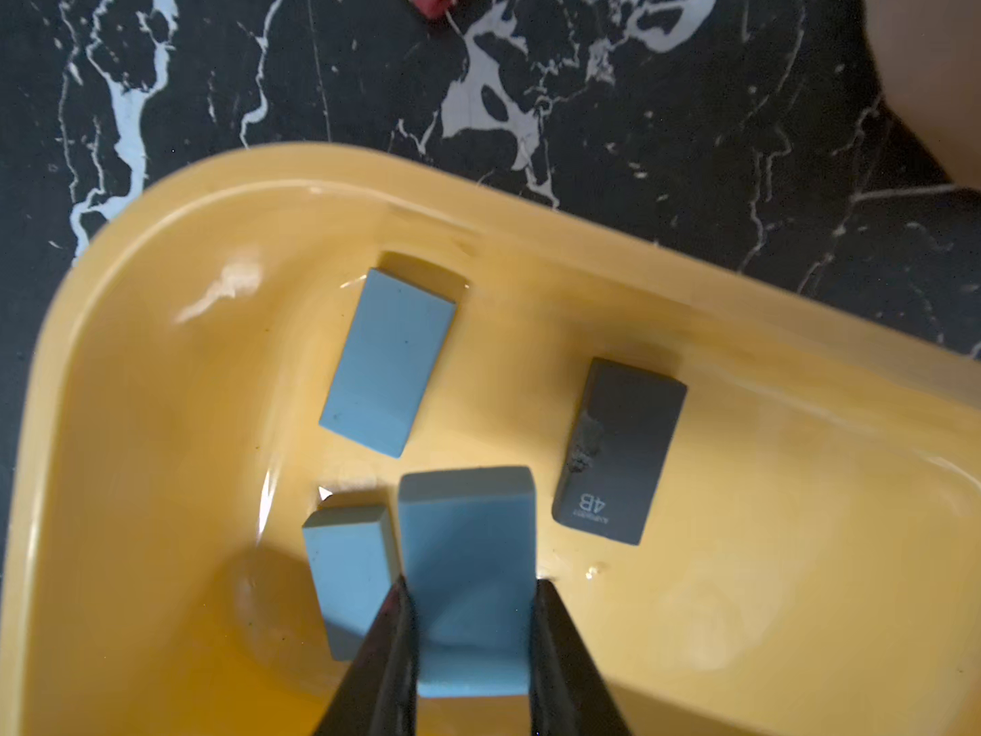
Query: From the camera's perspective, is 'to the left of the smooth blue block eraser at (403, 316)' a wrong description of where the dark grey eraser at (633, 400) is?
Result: yes
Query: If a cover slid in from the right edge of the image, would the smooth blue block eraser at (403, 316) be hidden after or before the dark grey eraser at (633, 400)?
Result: after
